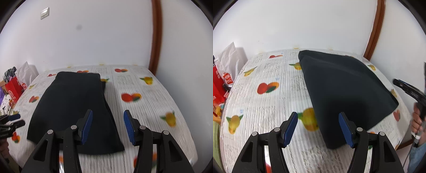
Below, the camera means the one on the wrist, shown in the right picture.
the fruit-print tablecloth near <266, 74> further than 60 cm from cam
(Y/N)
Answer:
N
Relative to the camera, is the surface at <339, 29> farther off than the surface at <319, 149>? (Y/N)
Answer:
Y
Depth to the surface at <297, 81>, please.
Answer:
26.3 cm
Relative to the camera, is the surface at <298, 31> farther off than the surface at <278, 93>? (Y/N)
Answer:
Y
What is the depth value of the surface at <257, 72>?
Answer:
27.3 cm
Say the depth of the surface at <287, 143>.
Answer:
6.5 cm
